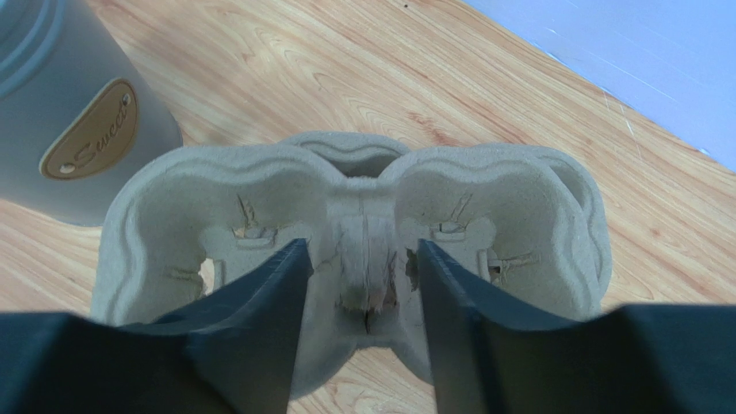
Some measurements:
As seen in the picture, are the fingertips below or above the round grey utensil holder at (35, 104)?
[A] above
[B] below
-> [B] below
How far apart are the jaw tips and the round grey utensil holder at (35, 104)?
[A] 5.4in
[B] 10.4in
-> [A] 5.4in
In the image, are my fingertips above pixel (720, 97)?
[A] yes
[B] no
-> [B] no
